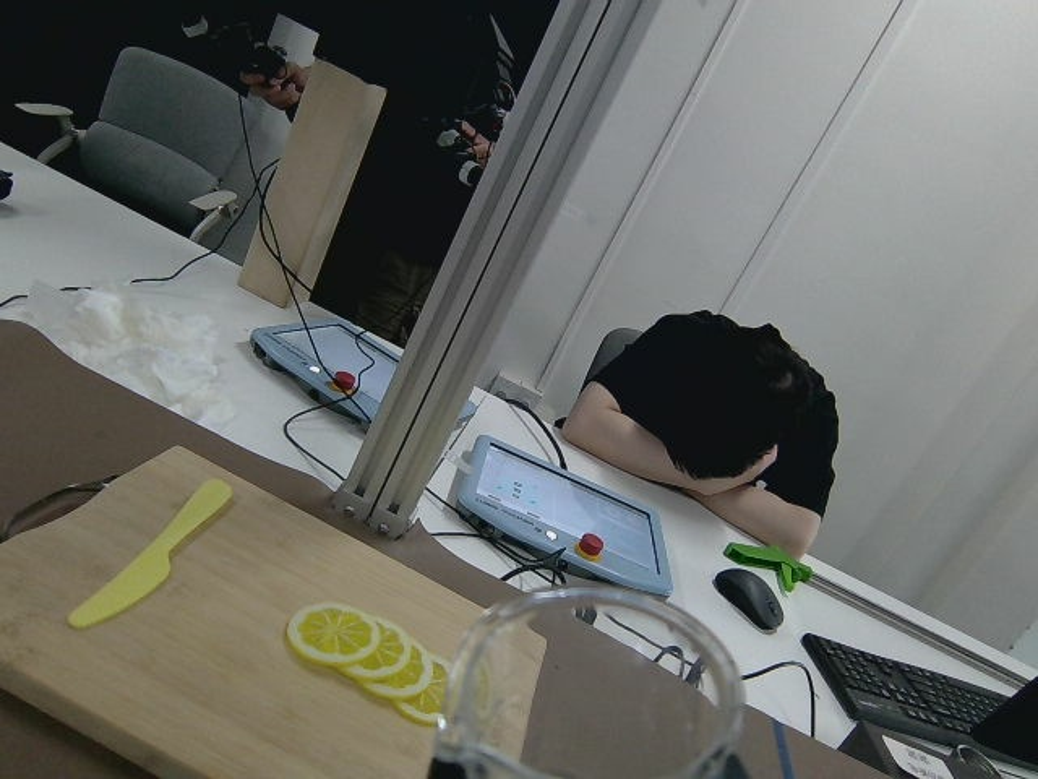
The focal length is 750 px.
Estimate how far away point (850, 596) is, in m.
1.25
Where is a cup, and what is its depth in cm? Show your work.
Location: (574, 682)
Edges: (448, 682), (740, 682)
Span in the image = 740 - 448 = 292 px
True span ≈ 5.2 cm
Depth = focal length · true span / span in the image = 750 · 5.2 / 292 = 13.4 cm
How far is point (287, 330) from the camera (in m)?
1.13
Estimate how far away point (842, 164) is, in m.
2.26
